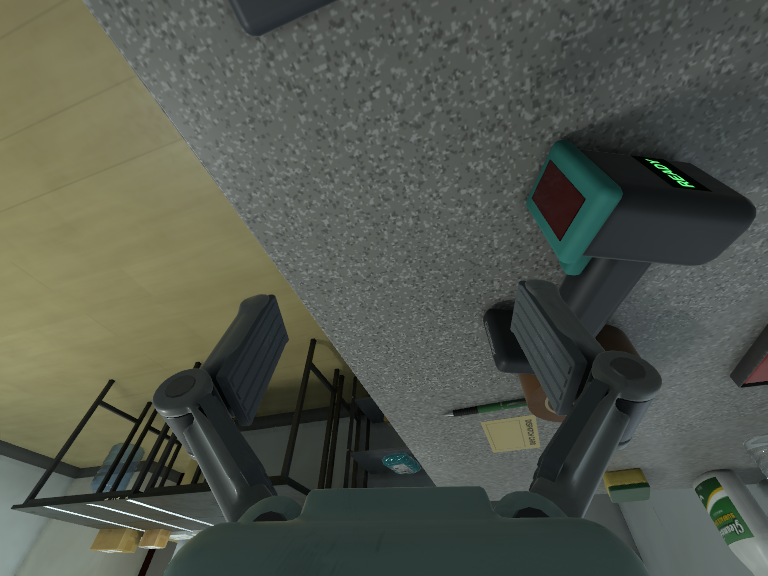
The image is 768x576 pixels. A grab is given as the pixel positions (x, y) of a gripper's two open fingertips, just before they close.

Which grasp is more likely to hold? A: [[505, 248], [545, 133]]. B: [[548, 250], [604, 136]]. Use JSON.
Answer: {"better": "B", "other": "misses"}

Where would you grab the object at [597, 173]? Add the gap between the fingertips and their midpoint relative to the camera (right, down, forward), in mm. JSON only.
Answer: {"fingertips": [[596, 258], [685, 130]], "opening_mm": 82, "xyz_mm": [146, -49, 189]}

